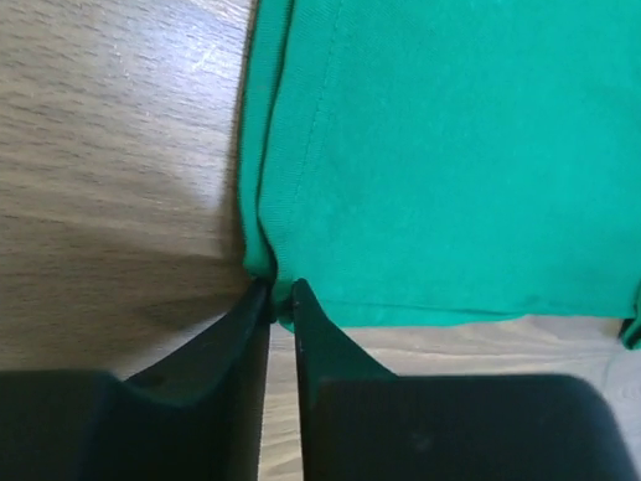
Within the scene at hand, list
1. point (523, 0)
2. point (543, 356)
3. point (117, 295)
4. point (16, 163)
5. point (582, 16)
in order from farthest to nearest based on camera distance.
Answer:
point (543, 356) → point (582, 16) → point (523, 0) → point (117, 295) → point (16, 163)

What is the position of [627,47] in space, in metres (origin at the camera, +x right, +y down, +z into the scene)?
(0.141, -0.089, 0.225)

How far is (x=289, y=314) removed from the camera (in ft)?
0.530

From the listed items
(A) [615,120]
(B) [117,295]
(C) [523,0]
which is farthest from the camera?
(A) [615,120]

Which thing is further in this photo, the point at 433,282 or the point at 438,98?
the point at 433,282

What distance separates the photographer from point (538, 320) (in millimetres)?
284

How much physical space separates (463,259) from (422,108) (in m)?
0.076

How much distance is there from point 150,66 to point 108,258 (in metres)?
0.049

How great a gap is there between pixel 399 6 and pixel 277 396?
137 millimetres

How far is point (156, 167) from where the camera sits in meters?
0.121

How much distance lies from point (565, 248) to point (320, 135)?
18.0cm

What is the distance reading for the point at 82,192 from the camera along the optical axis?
112 millimetres

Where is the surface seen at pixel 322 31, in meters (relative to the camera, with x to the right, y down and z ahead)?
(0.001, -0.058, 0.133)

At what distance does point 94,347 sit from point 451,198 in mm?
138

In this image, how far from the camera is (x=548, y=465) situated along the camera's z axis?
31 mm

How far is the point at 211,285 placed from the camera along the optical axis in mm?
144

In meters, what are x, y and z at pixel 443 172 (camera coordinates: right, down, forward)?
(0.046, -0.026, 0.185)

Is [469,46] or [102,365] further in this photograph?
[469,46]

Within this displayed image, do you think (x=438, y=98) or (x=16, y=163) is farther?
(x=438, y=98)

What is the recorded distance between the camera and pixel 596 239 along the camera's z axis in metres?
0.278

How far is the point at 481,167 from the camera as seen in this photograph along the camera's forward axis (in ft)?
0.647

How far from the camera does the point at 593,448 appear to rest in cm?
3.3

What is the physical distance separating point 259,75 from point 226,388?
0.282 ft
